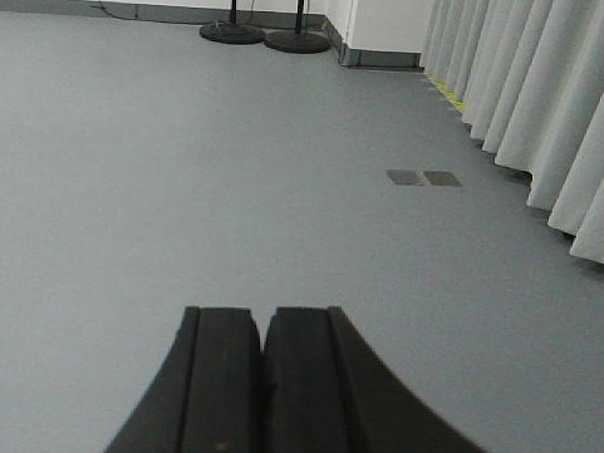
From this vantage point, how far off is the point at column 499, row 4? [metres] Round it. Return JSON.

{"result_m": 2.3}

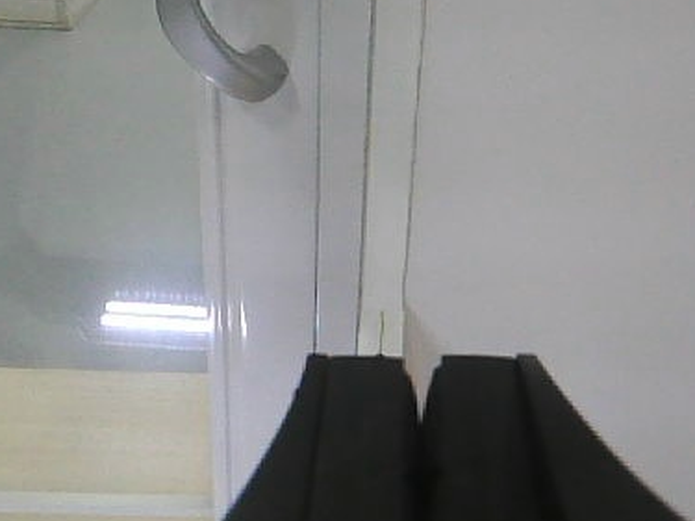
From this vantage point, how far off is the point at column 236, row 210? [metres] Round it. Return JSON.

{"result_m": 0.6}

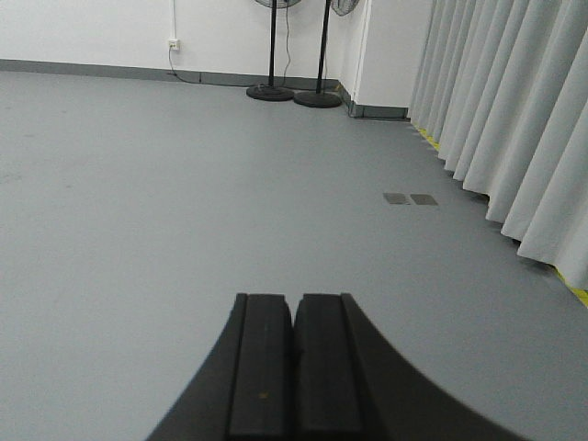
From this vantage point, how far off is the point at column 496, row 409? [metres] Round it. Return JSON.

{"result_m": 1.2}

